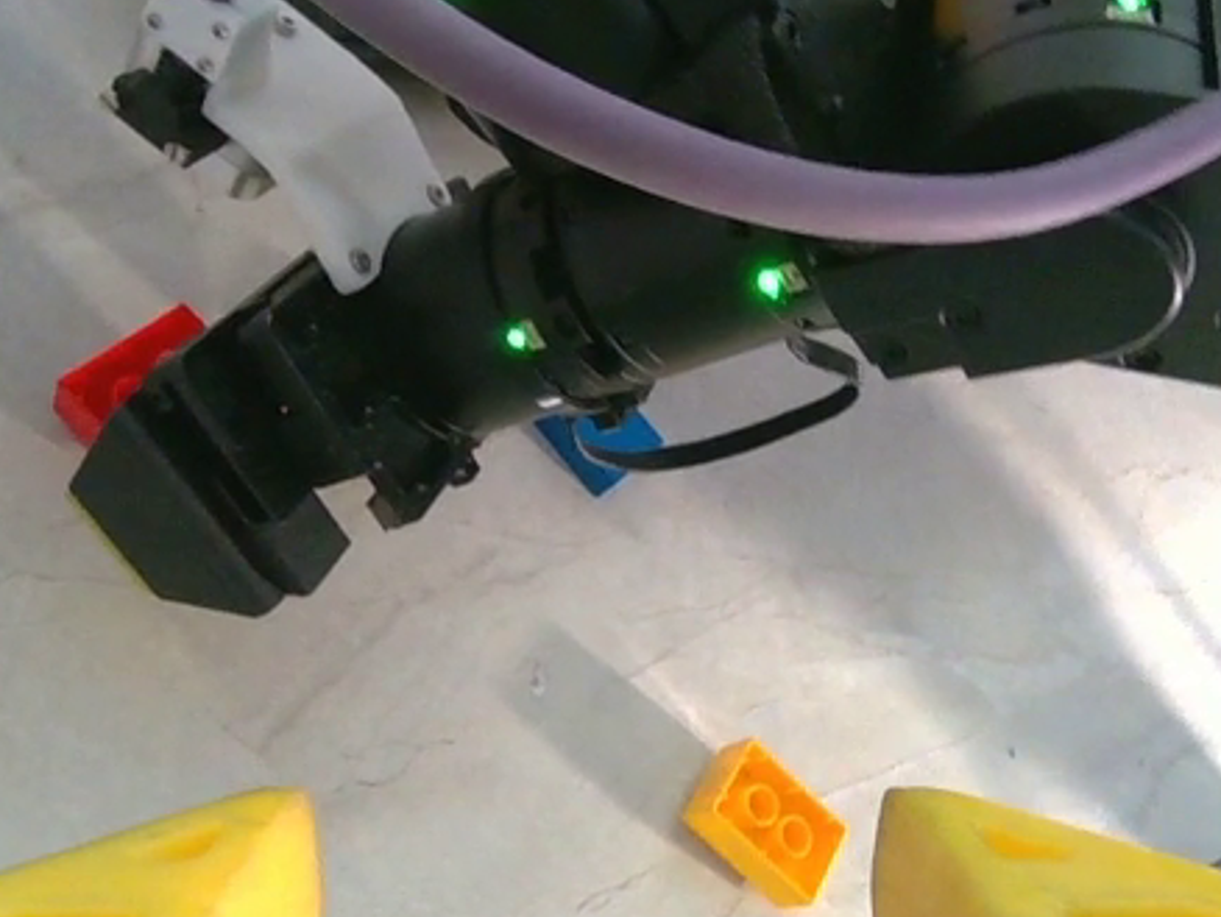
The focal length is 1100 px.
What's your best estimate of how long the yellow lego near (765, 818) is (meters)?
0.05 m
Tell me how wide the yellow lego near (765, 818) is. Use meters.
0.04 m
What depth does the camera see the yellow lego near (765, 818) at (meters)?
0.37 m
